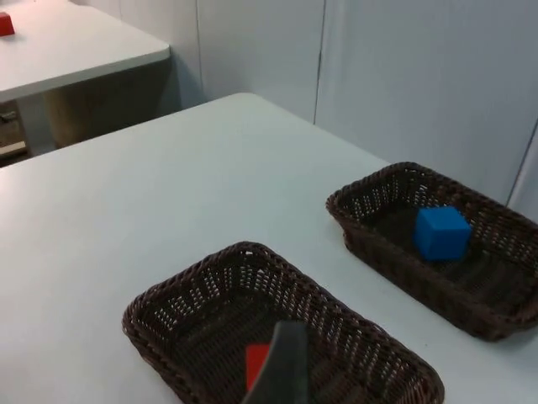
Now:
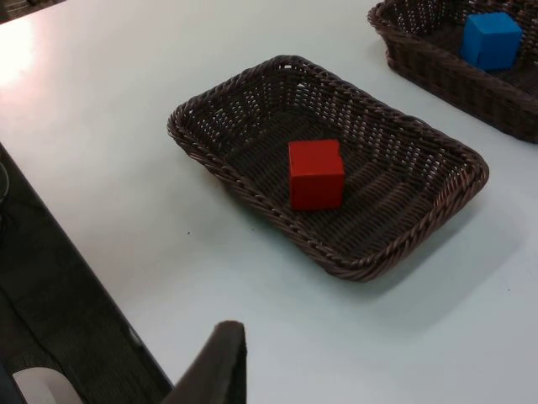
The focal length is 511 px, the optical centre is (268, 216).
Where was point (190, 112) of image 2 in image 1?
[148, 303]
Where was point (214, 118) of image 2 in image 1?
[173, 306]
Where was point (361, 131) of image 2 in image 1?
[320, 326]
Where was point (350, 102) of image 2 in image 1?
[308, 296]
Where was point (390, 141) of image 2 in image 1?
[348, 341]
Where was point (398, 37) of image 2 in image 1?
[353, 229]
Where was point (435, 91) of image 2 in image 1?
[391, 278]
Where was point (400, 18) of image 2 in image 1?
[356, 203]
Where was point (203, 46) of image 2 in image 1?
[168, 215]
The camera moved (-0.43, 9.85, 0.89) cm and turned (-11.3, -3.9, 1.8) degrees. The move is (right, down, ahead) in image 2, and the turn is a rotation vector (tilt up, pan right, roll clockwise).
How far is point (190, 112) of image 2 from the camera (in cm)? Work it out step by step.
Match in image 1: (148, 303)
Lens distortion: small
With the camera's turn undone = (148, 303) rotated by (11.3, 3.9, -1.8) degrees = (187, 204)
Shift in y = 204 - 112 = 92 px
Pixels from centre = 204 - 216 = -12 px
Depth = (focal length * move down - pixels from centre * move ahead) / shift = (511 * 9.85 - (-12) * 0.89) / 92 = (5033.35 - (-10.68)) / 92 = 5044.03 / 92 = 54.8 cm
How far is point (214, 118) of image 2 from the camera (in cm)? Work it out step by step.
Match in image 1: (173, 306)
Lens distortion: small
With the camera's turn undone = (173, 306) rotated by (11.3, 3.9, -1.8) degrees = (211, 206)
Shift in y = 206 - 118 = 88 px
Pixels from centre = 206 - 216 = -10 px
Depth = (focal length * move down - pixels from centre * move ahead) / shift = (511 * 9.85 - (-10) * 0.89) / 88 = (5033.35 - (-8.9)) / 88 = 5042.25 / 88 = 57.3 cm
